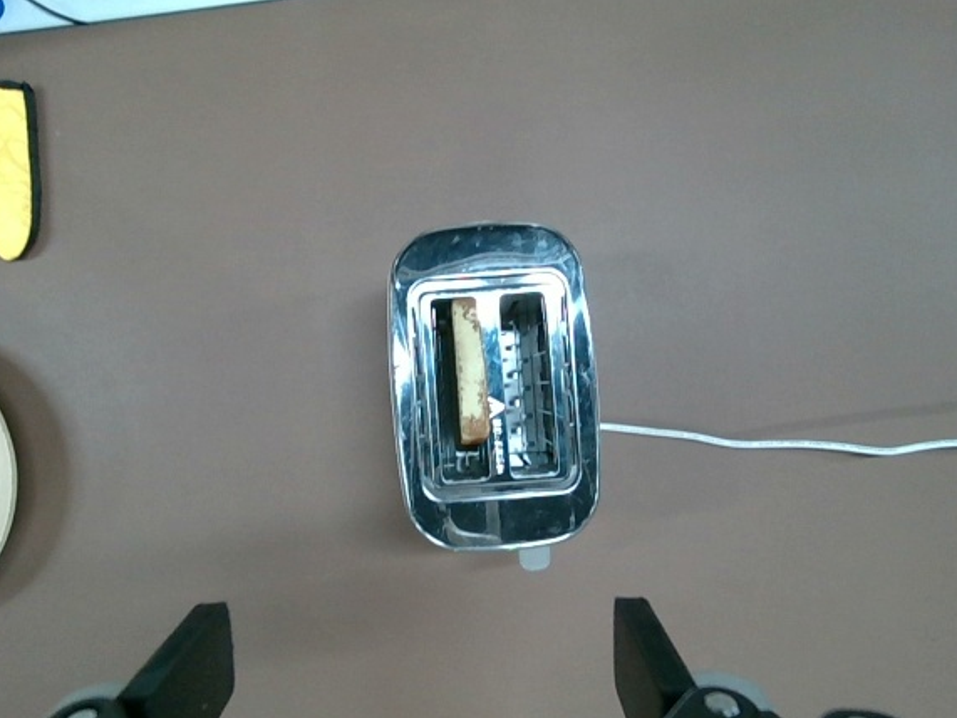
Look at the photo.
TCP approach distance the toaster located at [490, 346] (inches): 13.2
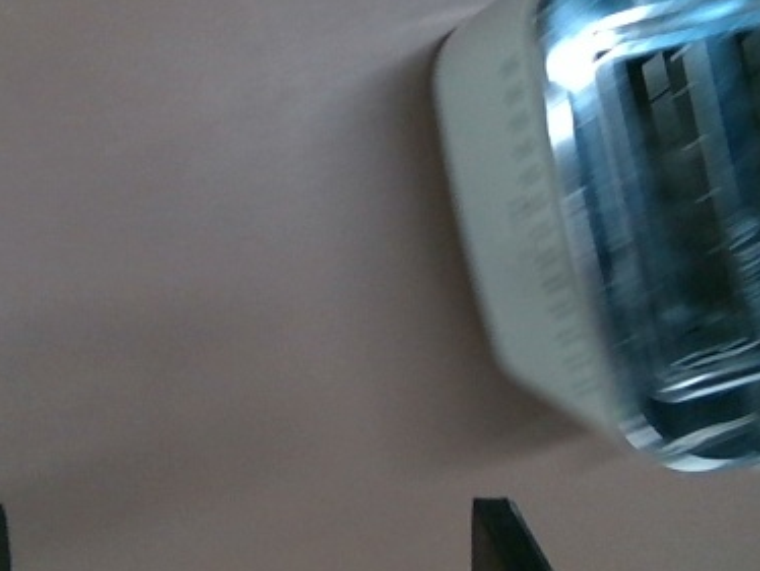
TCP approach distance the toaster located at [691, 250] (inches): 7.5
